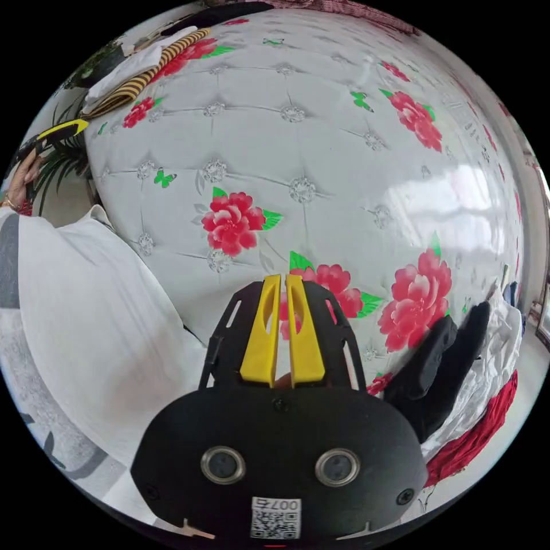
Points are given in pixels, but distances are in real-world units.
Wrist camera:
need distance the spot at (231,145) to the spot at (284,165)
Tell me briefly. I'd say 5.5 centimeters.
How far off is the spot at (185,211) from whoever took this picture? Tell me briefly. Somewhere near 12.9 centimeters.
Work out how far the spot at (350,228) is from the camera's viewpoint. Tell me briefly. I'd say 13.2 centimeters.
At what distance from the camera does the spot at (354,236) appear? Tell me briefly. It's 13.4 centimeters away.
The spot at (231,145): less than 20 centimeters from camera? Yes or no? yes
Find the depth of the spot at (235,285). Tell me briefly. It's roughly 15.1 centimeters from the lens.
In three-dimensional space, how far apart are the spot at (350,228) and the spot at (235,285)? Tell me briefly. ~12.0 centimeters
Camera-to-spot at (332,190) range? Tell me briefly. About 12.4 centimeters.
